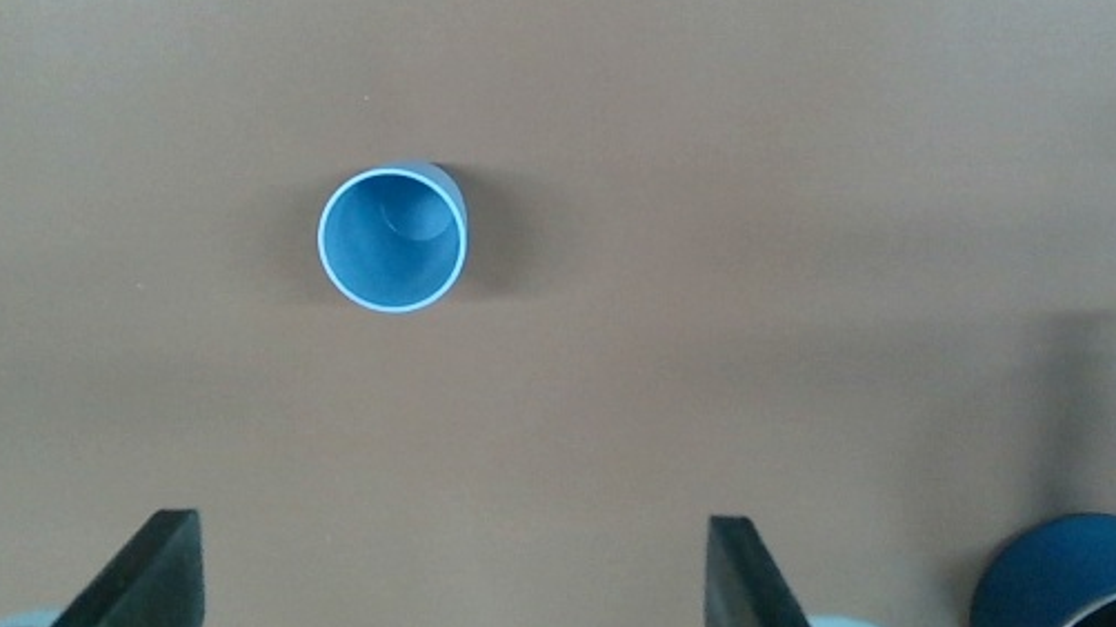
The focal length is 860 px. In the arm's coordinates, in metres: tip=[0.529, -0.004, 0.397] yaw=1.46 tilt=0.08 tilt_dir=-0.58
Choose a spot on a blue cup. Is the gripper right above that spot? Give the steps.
Blue cup: at (392, 236)
Spot straight below the gripper: (517, 202)
Gap right in the image: about -0.079 m
Gap up in the image: about -0.017 m
Image right, in the arm's axes = (cos(yaw), sin(yaw)) = (cos(1.46), sin(1.46)) = (0.111, 0.994)
Image up, in the arm's axes = (-sin(yaw), cos(yaw)) = (-0.994, 0.111)
Move = gap right * image right + gap up * image up = -0.079 * (0.111, 0.994) + (-0.017) * (-0.994, 0.111) = (0.008, -0.080) m
Target = tip + move = (0.529, -0.004) + (0.008, -0.080) = (0.537, -0.084) m
Length of the move = sqrt(0.008^2 + (-0.080)^2) = 0.080 m
Lined up (within 0.02 m)? 0.080 >= 0.02, so no
